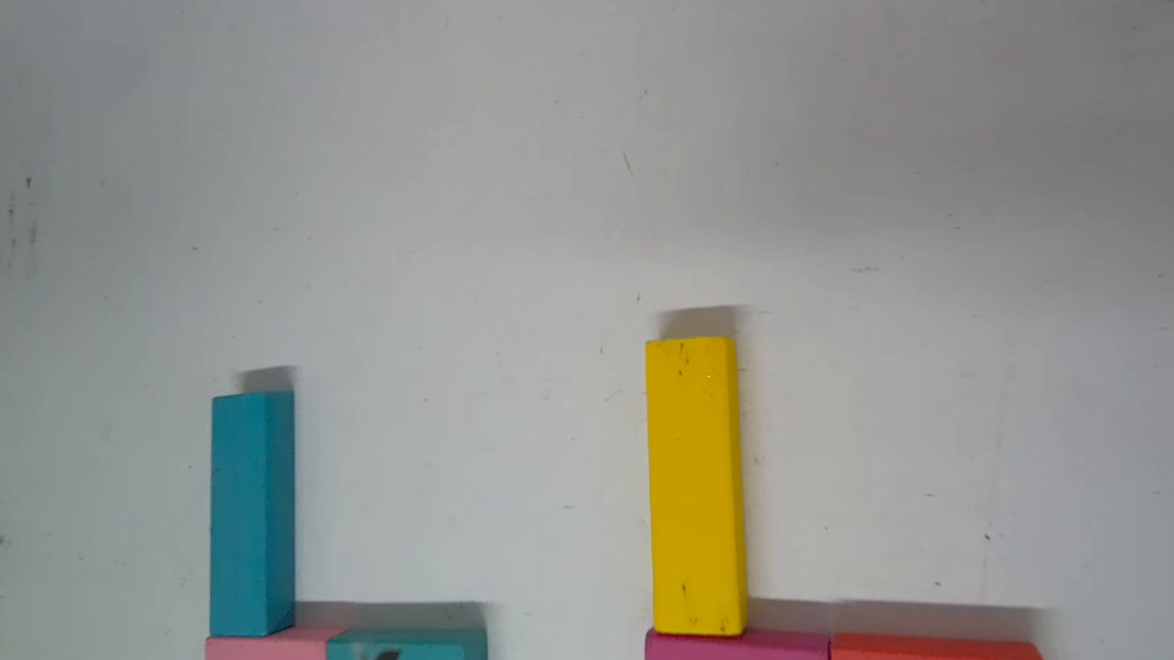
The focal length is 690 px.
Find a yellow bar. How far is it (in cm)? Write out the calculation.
Position in the image: (692, 366)
Endpoints: (651, 489), (740, 485)
Apparent size = √((740 - 651)² + (489 - 485)²) = 89 px
Physical size ≈ 3.0 cm
Depth = focal length × physical size / apparent size = 690 × 3.0 / 89 = 23.3 cm
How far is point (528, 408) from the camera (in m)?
0.263
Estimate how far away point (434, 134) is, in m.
0.288
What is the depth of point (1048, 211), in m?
0.224
